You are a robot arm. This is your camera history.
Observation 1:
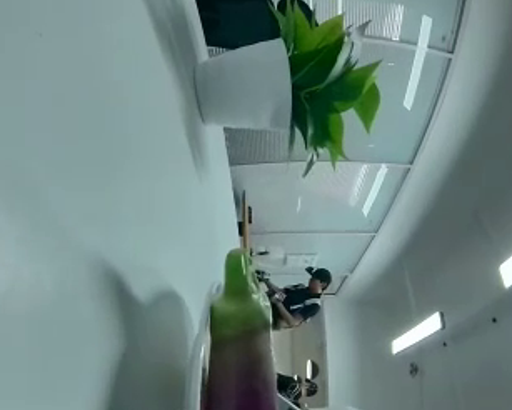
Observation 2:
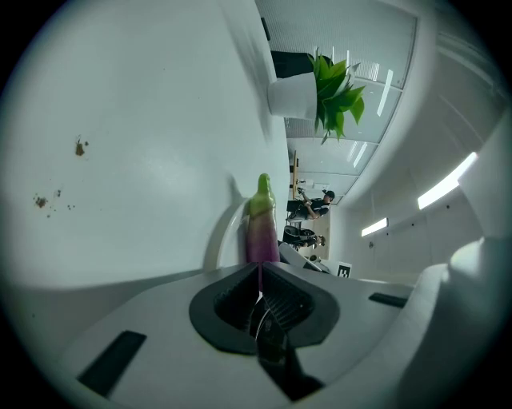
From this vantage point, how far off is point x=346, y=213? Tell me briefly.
The range from the camera to point x=346, y=213 is 3.8 meters.
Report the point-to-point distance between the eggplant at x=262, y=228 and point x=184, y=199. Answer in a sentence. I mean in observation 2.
As the crow flies, the eggplant at x=262, y=228 to point x=184, y=199 is 0.1 meters.
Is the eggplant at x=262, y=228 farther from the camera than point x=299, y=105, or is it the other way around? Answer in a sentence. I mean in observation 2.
Seen from the camera, of the eggplant at x=262, y=228 and point x=299, y=105 the further one is point x=299, y=105.
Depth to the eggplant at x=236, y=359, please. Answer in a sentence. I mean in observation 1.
Measured from the camera, the eggplant at x=236, y=359 is 0.1 meters away.
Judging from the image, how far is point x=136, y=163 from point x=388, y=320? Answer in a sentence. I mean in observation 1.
In the real scene, point x=136, y=163 and point x=388, y=320 are separated by 4.7 meters, point to point.
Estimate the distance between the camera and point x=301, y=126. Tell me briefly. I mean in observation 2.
Along the camera's viewing axis, point x=301, y=126 is 1.8 meters out.
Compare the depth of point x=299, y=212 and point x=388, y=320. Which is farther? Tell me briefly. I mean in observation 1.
For point x=299, y=212 versus point x=388, y=320, the deeper object is point x=388, y=320.
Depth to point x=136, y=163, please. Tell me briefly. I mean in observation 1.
The depth of point x=136, y=163 is 0.1 meters.
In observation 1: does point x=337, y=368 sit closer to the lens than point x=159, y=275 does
no
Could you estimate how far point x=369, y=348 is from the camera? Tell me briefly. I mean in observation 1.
The camera's distance to point x=369, y=348 comes out to 3.9 meters.
